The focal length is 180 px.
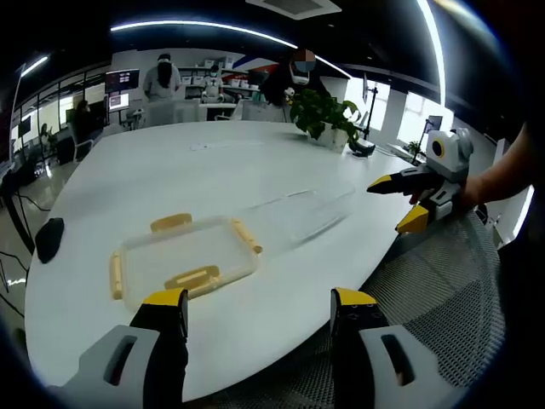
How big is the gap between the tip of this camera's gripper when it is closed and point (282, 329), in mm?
80

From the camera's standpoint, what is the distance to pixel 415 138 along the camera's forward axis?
370.0 cm

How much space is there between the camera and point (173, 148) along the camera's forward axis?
53.3 centimetres

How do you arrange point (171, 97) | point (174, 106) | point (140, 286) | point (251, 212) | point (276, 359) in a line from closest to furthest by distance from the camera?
point (276, 359), point (140, 286), point (251, 212), point (174, 106), point (171, 97)

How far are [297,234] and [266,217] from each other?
0.196ft

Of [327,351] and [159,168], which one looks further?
[159,168]

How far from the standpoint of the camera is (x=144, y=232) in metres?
0.22

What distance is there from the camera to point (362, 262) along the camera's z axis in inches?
9.57

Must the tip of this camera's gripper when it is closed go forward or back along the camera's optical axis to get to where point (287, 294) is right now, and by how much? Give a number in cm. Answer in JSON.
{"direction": "forward", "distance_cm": 6.4}

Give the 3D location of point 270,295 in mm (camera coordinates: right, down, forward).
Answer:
(3, 99, 185)

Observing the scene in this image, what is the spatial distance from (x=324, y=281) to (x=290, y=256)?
58 millimetres

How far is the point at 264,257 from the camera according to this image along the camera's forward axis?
0.23m

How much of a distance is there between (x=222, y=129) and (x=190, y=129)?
0.570 feet

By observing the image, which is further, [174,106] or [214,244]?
[174,106]

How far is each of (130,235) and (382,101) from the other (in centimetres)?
646.5

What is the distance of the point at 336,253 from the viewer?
0.835 ft

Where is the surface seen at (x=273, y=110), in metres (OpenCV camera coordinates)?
(0.059, -0.922, 1.559)

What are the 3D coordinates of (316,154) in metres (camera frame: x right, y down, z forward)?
(0.197, -0.210, 0.691)

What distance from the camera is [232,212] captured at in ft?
0.98

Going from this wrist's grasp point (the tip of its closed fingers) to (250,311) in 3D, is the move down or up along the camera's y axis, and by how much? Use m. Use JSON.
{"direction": "down", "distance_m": 0.058}

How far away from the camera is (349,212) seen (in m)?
0.36

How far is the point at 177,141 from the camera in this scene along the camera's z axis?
61.4 cm

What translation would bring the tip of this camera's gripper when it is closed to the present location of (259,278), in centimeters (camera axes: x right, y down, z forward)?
(-0.7, 3.4, 7.8)

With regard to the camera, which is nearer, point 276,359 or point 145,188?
point 276,359

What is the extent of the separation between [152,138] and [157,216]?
1.946ft

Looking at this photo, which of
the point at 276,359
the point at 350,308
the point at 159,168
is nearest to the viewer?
the point at 350,308

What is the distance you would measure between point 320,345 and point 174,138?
79.7 centimetres
